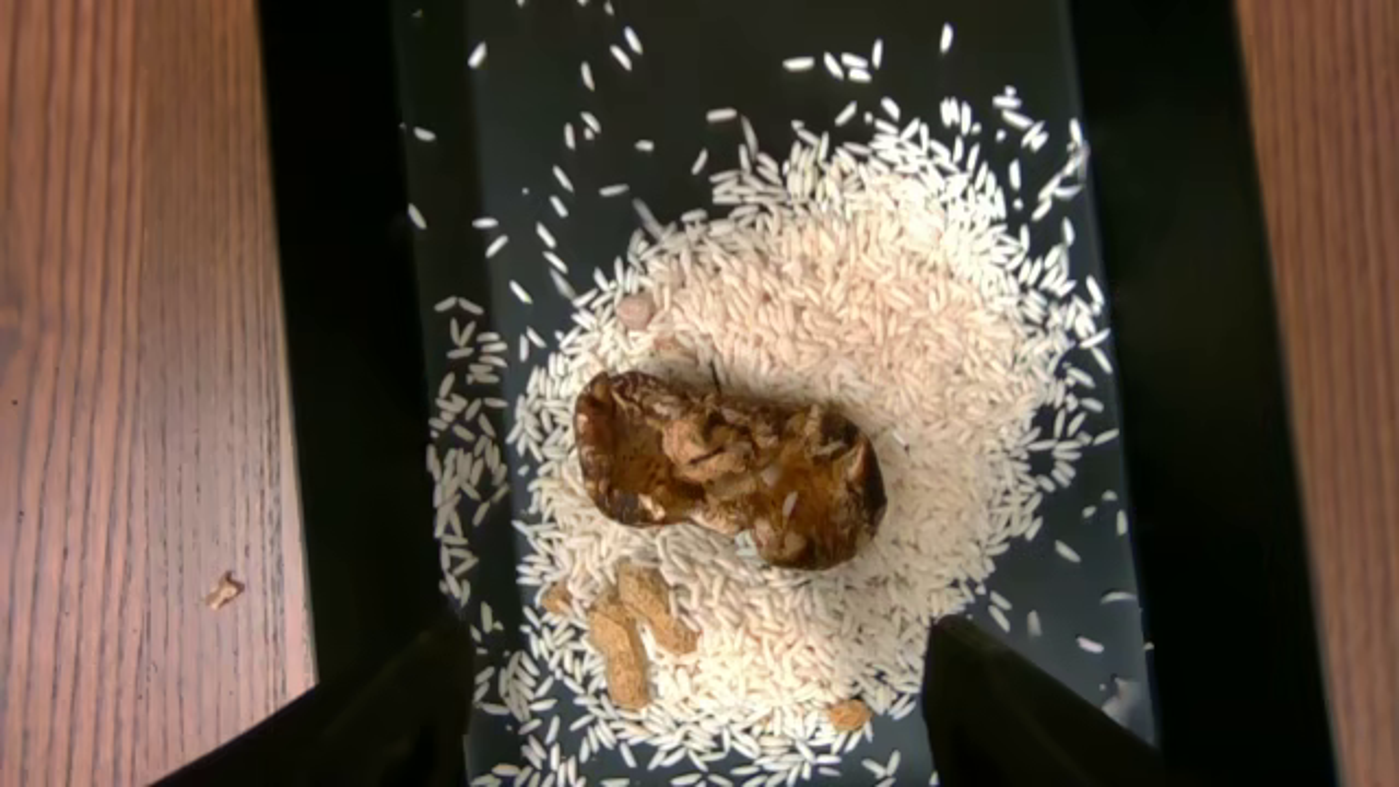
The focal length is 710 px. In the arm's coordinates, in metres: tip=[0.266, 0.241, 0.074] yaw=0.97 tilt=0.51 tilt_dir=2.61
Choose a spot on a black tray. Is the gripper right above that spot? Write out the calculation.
Black tray: pixel (1216, 523)
Spot straight below the gripper: (708, 554)
Error right in the image ~ 0.105 m
Error up in the image ~ 0.011 m
Image right, in the arm's axes = (cos(yaw), sin(yaw)) = (cos(0.97), sin(0.97)) = (0.565, 0.825)
Image up, in the arm's axes = (-sin(yaw), cos(yaw)) = (-0.825, 0.565)
Move = error right * image right + error up * image up = 0.105 * (0.565, 0.825) + 0.011 * (-0.825, 0.565) = (0.050, 0.093) m
Goal = tip + move = (0.266, 0.241) + (0.050, 0.093) = (0.316, 0.334) m
Distance to move = sqrt(0.050**2 + 0.093**2) = 0.106 m
Lined up (within 0.02 m)? 0.106 >= 0.02, so no
